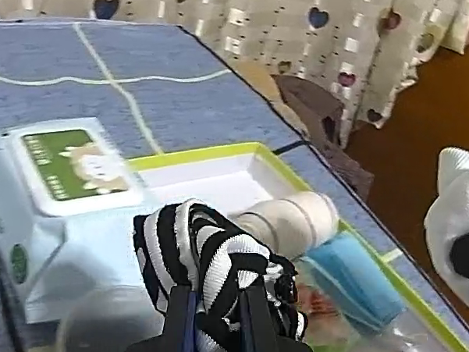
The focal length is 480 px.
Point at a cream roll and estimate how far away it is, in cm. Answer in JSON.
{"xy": [293, 214], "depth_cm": 34.1}
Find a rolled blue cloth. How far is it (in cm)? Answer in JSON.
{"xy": [351, 280], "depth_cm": 33.8}
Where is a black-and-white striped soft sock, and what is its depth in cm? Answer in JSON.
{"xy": [207, 257], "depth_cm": 12.2}
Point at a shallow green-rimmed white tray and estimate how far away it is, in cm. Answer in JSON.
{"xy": [214, 163], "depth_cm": 42.1}
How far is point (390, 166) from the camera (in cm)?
116.9
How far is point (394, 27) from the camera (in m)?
0.962
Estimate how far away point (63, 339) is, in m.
0.205
